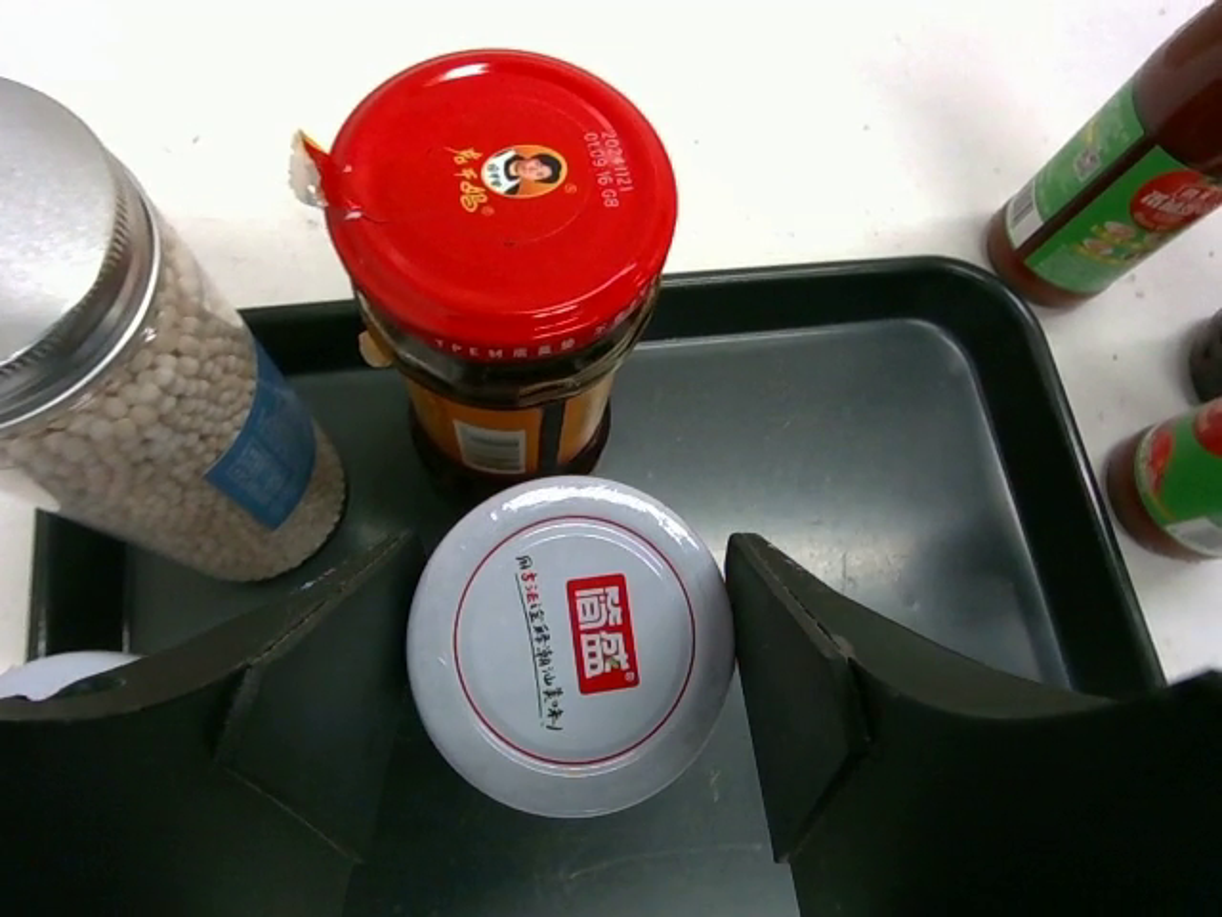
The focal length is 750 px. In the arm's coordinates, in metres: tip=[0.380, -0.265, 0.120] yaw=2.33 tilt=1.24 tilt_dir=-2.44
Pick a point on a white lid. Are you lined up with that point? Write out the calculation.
White lid: pixel (569, 629)
Going straight down, the gripper lands at: (573, 552)
Gap right in the image: about -0.002 m
Gap up in the image: about -0.018 m
Image right, in the arm's axes = (cos(yaw), sin(yaw)) = (cos(2.33), sin(2.33)) = (-0.688, 0.725)
Image up, in the arm's axes = (-sin(yaw), cos(yaw)) = (-0.725, -0.688)
Move = gap right * image right + gap up * image up = -0.002 * (-0.688, 0.725) + (-0.018) * (-0.725, -0.688) = (0.014, 0.011) m
Goal = tip + move = (0.380, -0.265) + (0.014, 0.011) = (0.394, -0.254) m
Length of the move = sqrt(0.014^2 + 0.011^2) = 0.018 m
Lined up (within 0.02 m)? 0.018 < 0.02, so yes
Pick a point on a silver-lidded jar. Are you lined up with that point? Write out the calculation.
Silver-lidded jar: pixel (155, 428)
Going straight down, the gripper lands at: (573, 552)
Gap right in the image: about -0.078 m
Gap up in the image: about 0.018 m
Image right, in the arm's axes = (cos(yaw), sin(yaw)) = (cos(2.33), sin(2.33)) = (-0.688, 0.725)
Image up, in the arm's axes = (-sin(yaw), cos(yaw)) = (-0.725, -0.688)
Move = gap right * image right + gap up * image up = -0.078 * (-0.688, 0.725) + 0.018 * (-0.725, -0.688) = (0.041, -0.069) m
Goal = tip + move = (0.380, -0.265) + (0.041, -0.069) = (0.421, -0.334) m
Length of the move = sqrt(0.041^2 + (-0.069)^2) = 0.080 m
Lined up (within 0.02 m)? 0.080 >= 0.02, so no
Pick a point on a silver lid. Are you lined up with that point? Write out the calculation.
Silver lid: pixel (79, 234)
Going straight down, the gripper lands at: (573, 552)
Gap right in the image: about -0.079 m
Gap up in the image: about 0.035 m
Image right, in the arm's axes = (cos(yaw), sin(yaw)) = (cos(2.33), sin(2.33)) = (-0.688, 0.725)
Image up, in the arm's axes = (-sin(yaw), cos(yaw)) = (-0.725, -0.688)
Move = gap right * image right + gap up * image up = -0.079 * (-0.688, 0.725) + 0.035 * (-0.725, -0.688) = (0.029, -0.081) m
Goal = tip + move = (0.380, -0.265) + (0.029, -0.081) = (0.409, -0.346) m
Length of the move = sqrt(0.029^2 + (-0.081)^2) = 0.086 m
Lined up (within 0.02 m)? 0.086 >= 0.02, so no
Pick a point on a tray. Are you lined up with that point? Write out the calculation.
Tray: pixel (867, 415)
Going straight down, the gripper lands at: (573, 552)
Gap right in the image: about 0.122 m
Gap up in the image: about 0.080 m
Image right, in the arm's axes = (cos(yaw), sin(yaw)) = (cos(2.33), sin(2.33)) = (-0.688, 0.725)
Image up, in the arm's axes = (-sin(yaw), cos(yaw)) = (-0.725, -0.688)
Move = gap right * image right + gap up * image up = 0.122 * (-0.688, 0.725) + 0.080 * (-0.725, -0.688) = (-0.142, 0.033) m
Goal = tip + move = (0.380, -0.265) + (-0.142, 0.033) = (0.238, -0.232) m
Length of the move = sqrt((-0.142)^2 + 0.033^2) = 0.146 m
Lined up (within 0.02 m)? 0.146 >= 0.02, so no
